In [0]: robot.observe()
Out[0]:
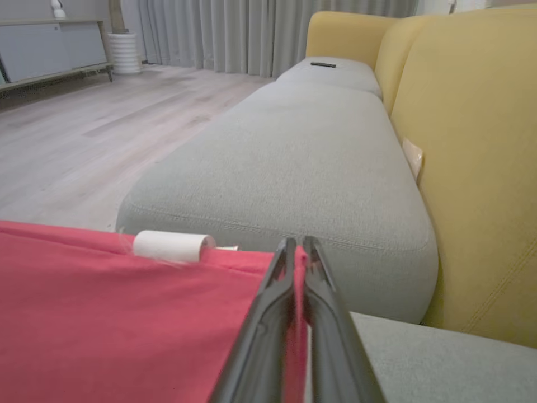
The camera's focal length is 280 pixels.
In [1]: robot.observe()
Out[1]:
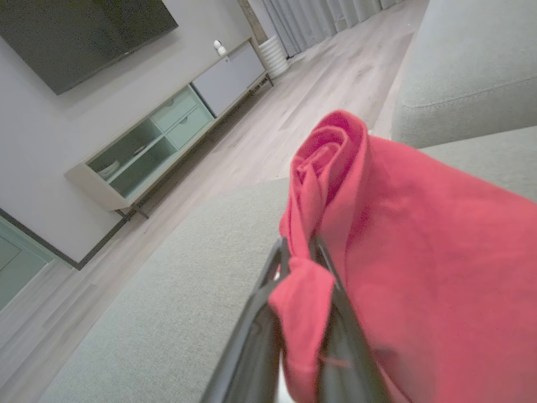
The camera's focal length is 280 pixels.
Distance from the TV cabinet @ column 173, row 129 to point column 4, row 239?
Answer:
Around 149.5 cm, point to point.
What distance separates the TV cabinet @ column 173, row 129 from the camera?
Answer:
214.8 cm from the camera.
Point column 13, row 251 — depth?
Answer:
Approximately 221.1 cm.
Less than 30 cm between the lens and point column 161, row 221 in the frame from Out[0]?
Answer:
No
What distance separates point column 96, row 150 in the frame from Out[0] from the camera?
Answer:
Roughly 146.2 cm.
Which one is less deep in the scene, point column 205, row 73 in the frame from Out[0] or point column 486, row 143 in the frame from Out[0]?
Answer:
Point column 486, row 143 in the frame from Out[0], by the look of it.
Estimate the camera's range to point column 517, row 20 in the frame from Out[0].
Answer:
About 42.9 cm.
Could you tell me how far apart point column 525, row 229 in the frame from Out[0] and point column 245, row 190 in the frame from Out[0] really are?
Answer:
It comes to 39.3 cm.
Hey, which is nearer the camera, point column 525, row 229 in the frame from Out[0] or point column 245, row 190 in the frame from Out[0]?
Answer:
I'd say point column 525, row 229 in the frame from Out[0].
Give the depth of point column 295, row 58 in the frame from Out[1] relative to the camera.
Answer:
Depth: 371.0 cm.
